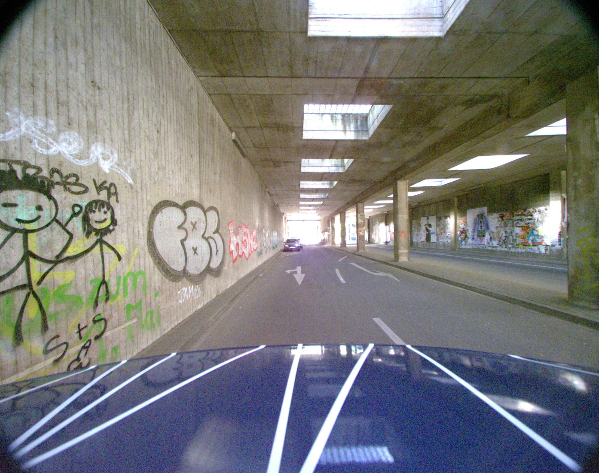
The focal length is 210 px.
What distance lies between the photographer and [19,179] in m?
1.62

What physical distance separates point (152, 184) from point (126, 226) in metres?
0.82

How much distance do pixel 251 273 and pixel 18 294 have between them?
7.80m

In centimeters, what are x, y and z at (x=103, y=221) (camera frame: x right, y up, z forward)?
(-218, 19, 233)

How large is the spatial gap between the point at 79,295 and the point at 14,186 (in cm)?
105

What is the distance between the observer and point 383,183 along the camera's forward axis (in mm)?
12205

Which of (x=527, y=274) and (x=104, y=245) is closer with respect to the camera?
(x=104, y=245)

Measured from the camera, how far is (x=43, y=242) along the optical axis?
176 centimetres

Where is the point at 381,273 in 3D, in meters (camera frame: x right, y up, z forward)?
(3.45, -1.47, 8.95)

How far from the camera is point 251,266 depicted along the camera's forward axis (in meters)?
9.51

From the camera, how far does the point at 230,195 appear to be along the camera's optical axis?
21.8 ft

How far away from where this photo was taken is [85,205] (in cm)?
211

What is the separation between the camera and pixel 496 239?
14.2 m

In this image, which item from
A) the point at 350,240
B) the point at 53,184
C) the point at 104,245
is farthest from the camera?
the point at 350,240

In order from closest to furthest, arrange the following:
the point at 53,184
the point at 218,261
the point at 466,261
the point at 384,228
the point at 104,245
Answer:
the point at 53,184 < the point at 104,245 < the point at 218,261 < the point at 466,261 < the point at 384,228

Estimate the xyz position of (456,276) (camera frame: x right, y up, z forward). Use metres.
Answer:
(5.49, -1.32, 7.40)

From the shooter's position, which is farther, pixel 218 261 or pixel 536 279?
pixel 536 279

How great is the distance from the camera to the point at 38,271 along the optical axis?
5.63 feet

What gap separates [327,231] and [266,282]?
2933 centimetres

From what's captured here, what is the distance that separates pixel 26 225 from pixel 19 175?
385 mm

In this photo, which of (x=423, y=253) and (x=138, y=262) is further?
(x=423, y=253)

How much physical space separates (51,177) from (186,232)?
7.27ft

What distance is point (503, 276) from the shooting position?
764 centimetres
